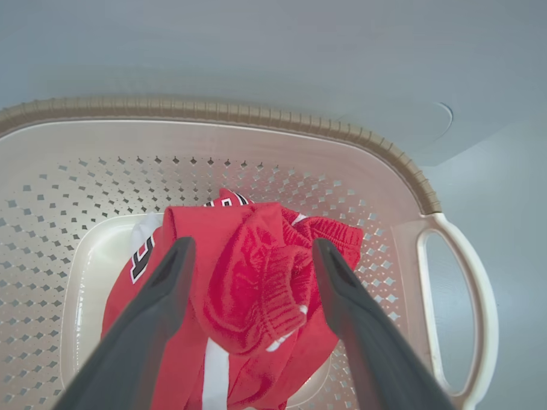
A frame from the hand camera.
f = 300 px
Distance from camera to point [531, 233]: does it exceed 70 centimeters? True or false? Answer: False.
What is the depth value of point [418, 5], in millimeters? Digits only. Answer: 182
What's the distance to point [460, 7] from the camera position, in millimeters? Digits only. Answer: 189
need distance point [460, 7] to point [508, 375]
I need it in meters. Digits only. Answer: 0.369
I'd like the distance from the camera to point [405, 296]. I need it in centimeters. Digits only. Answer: 15.9
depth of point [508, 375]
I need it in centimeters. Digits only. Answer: 31.9
